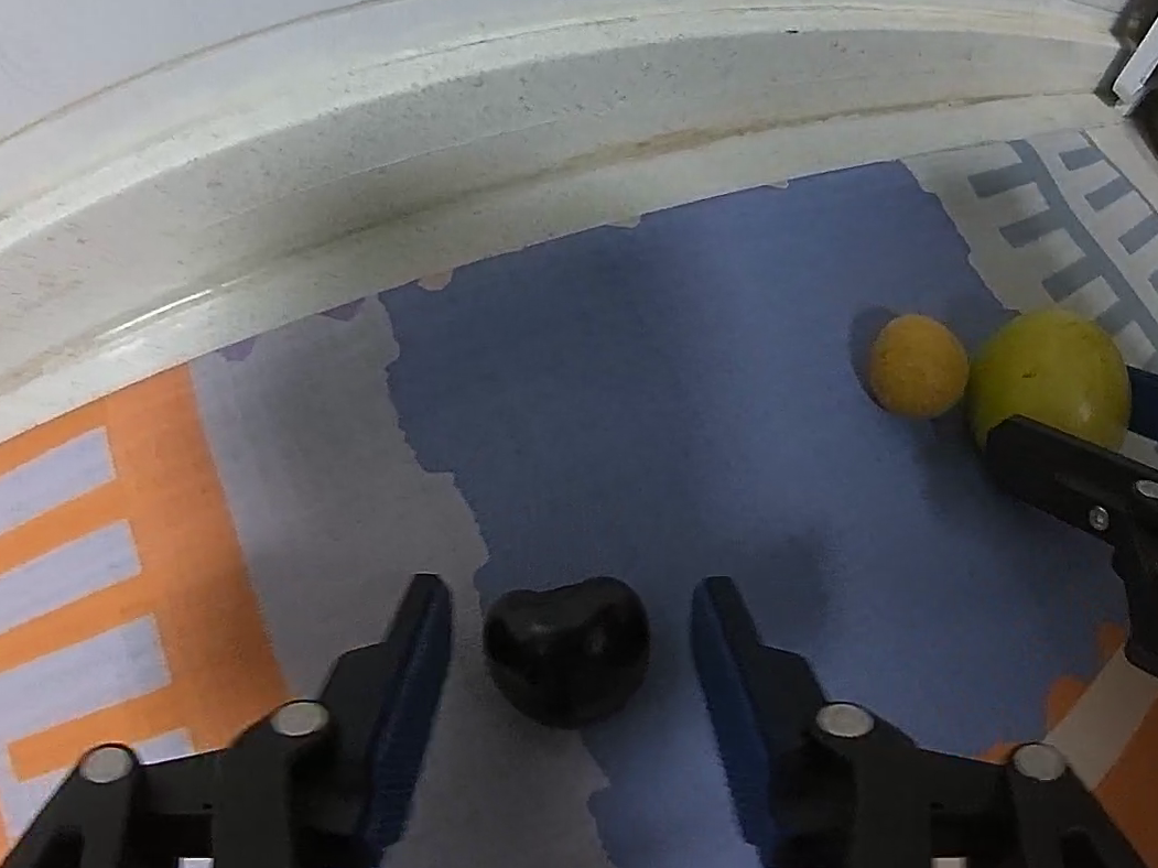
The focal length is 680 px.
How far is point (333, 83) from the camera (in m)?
0.143
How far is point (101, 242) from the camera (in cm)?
13.4
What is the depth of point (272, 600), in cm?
13.0
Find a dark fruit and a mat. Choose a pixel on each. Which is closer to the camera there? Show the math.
Dark fruit: pixel (565, 649), depth ≈ 11.0 cm
Mat: pixel (690, 390), depth ≈ 16.4 cm
Compare the depths: 11.0 < 16.4
Answer: dark fruit
